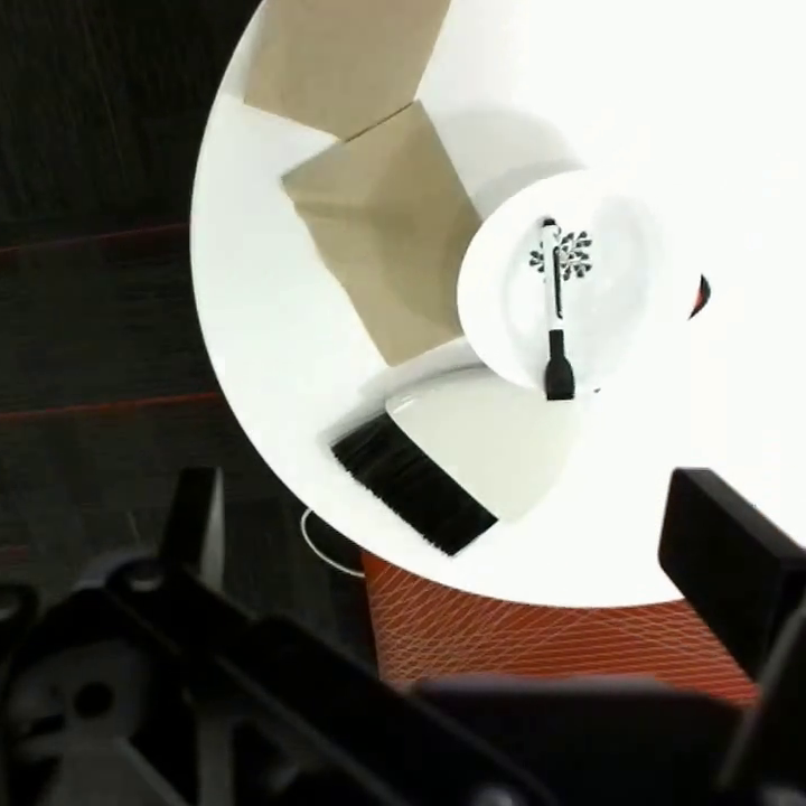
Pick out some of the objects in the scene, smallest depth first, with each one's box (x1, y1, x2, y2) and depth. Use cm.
1. brown paper napkin: [245, 0, 449, 139], 52.0 cm
2. black and white marker: [538, 218, 575, 401], 53.1 cm
3. white bowl: [458, 169, 699, 395], 55.0 cm
4. brown paper napkin: [283, 102, 480, 366], 55.9 cm

